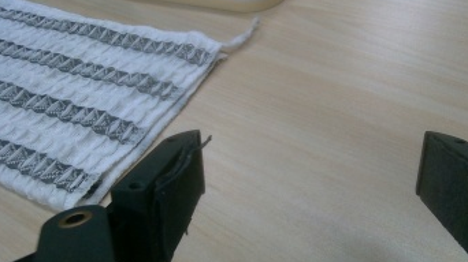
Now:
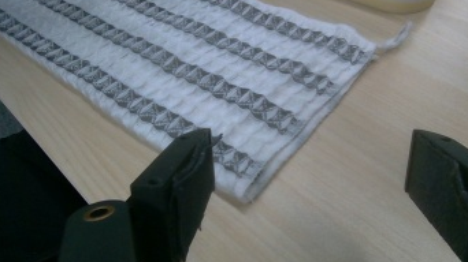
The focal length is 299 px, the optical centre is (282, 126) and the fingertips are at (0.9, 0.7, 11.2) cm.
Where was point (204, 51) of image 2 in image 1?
[57, 79]
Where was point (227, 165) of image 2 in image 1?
[61, 184]
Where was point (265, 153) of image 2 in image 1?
[103, 165]
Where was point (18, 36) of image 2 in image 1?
out of view
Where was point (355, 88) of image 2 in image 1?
[204, 87]
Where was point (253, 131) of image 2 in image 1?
[94, 147]
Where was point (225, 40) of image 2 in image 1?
[80, 65]
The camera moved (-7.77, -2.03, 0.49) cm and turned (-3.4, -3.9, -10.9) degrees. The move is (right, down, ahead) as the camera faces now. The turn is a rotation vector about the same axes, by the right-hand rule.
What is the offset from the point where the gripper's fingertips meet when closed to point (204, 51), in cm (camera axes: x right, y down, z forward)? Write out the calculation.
Match in image 1: (57, 79)
Lens distortion: small
With the camera's turn undone = (57, 79) rotated by (3.4, 3.9, 10.9) degrees = (98, 25)
Shift in x = 98 - 204 = -106 px
Pixels from centre = 98 - 282 = -184 px
Depth = (focal length * move right - pixels from centre * move ahead) / shift = (299 * (-7.77) - (-184) * 0.49) / (-106) = (-2323.23 - (-90.16)) / (-106) = -2233.07 / (-106) = 21.1 cm
Right of the camera = (x - centre x) * depth / focal length = (204 - 282) * 21.1 / 299 = -5.5 cm
Down from the camera = (y - centre y) * depth / focal length = (51 - 126) * 21.1 / 299 = -5.3 cm
From the fingertips = (right, down, depth) - fingertips = (-5.5, -5.3, 21.1) - (0.9, 0.7, 11.2) = (-6.4, -6.0, 9.9) cm
Would the fingertips close on that exact spot? no
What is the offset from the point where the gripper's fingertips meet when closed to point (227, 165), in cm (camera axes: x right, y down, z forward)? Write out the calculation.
Match in image 1: (61, 184)
Lens distortion: small
With the camera's turn undone = (61, 184) rotated by (3.4, 3.9, 10.9) degrees = (87, 125)
Shift in x = 87 - 227 = -140 px
Pixels from centre = 87 - 282 = -195 px
Depth = (focal length * move right - pixels from centre * move ahead) / shift = (299 * (-7.77) - (-195) * 0.49) / (-140) = (-2323.23 - (-95.55)) / (-140) = -2227.68 / (-140) = 15.9 cm
Right of the camera = (x - centre x) * depth / focal length = (227 - 282) * 15.9 / 299 = -2.9 cm
Down from the camera = (y - centre y) * depth / focal length = (165 - 126) * 15.9 / 299 = 2.1 cm
From the fingertips = (right, down, depth) - fingertips = (-2.9, 2.1, 15.9) - (0.9, 0.7, 11.2) = (-3.8, 1.4, 4.7) cm
Would the fingertips close on that exact spot? no
